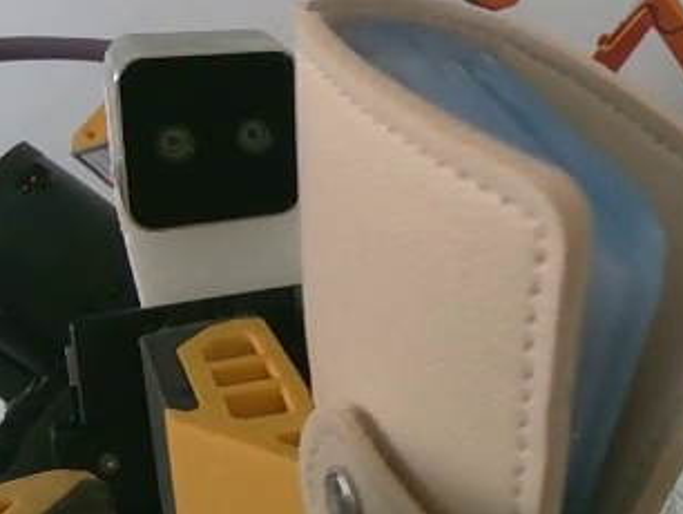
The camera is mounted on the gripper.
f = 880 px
Judging by eye, pixel 41,101 is 65.8 centimetres from the camera.
The range from the camera to pixel 32,356 is 28.0 centimetres.
The distance from the camera to pixel 141,499 is 21.1 centimetres.
In camera coordinates, pixel 99,150 has a depth of 67.0 centimetres.
The scene depth at pixel 3,139 is 66.5 centimetres.
Pixel 166,61 sits 19.8 centimetres from the camera.
The depth of pixel 666,54 is 71.3 centimetres.
